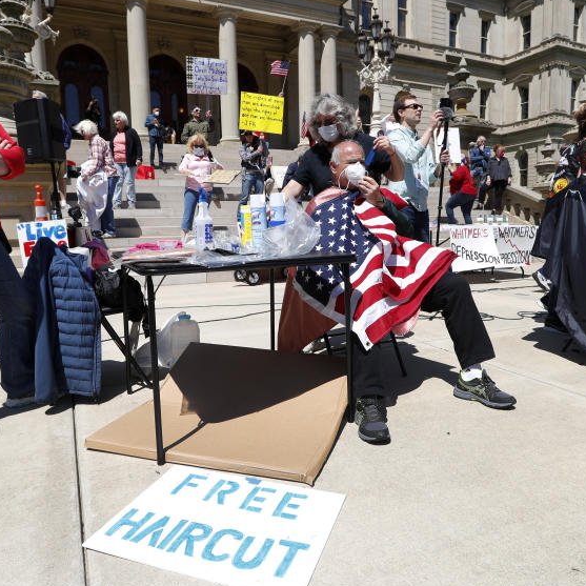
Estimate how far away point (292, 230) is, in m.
2.539
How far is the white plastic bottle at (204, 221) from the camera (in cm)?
266.6
